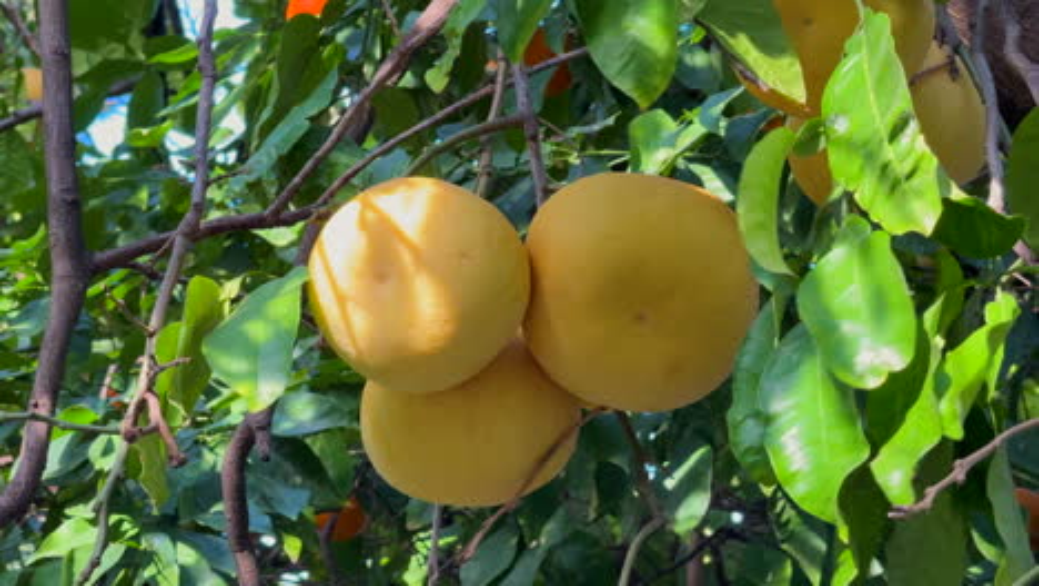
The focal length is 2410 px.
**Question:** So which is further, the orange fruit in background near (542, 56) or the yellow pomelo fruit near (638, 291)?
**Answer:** The orange fruit in background

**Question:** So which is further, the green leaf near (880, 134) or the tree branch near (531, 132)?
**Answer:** The tree branch

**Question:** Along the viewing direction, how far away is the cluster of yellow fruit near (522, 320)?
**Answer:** Around 4.9 feet

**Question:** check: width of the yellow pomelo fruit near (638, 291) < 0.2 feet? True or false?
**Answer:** False

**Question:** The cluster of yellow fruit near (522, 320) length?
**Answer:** Around 0.8 feet

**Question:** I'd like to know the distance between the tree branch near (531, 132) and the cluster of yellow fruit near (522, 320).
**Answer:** Around 0.4 feet

